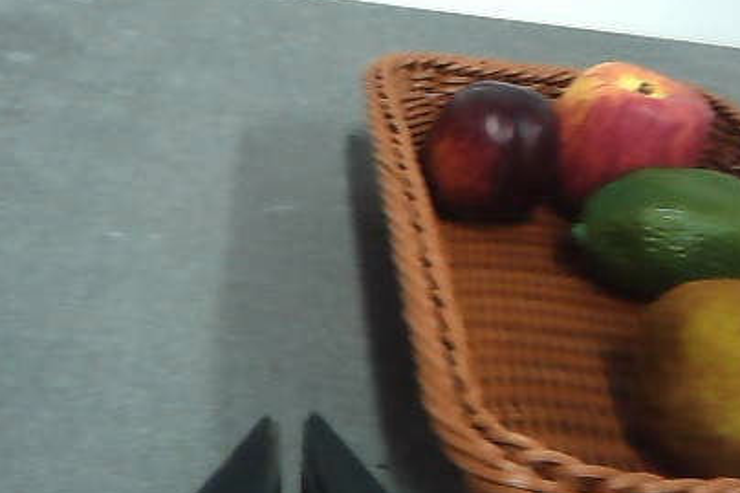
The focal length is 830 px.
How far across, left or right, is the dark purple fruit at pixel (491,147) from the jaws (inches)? My estimate is 3.4 inches to the right.
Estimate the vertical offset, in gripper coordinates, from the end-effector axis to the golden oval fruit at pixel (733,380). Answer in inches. The up/down offset of the golden oval fruit at pixel (733,380) from the tool axis, in gripper coordinates, is 2.2 inches down.
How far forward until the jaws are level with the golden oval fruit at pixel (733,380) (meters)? Estimated 0.114 meters.
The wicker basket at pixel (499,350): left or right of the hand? I'm going with right.
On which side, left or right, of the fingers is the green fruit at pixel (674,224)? Right, as far as I can tell.
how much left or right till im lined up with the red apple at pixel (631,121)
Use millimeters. Should be 150 millimeters to the right.
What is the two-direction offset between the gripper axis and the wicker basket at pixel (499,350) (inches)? It's 3.1 inches to the right and 3.1 inches down in the gripper's frame.
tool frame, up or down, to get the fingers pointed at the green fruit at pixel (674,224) In the gripper's own frame, the vertical direction toward the green fruit at pixel (674,224) is down.
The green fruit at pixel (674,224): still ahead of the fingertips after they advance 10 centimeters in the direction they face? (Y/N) Y
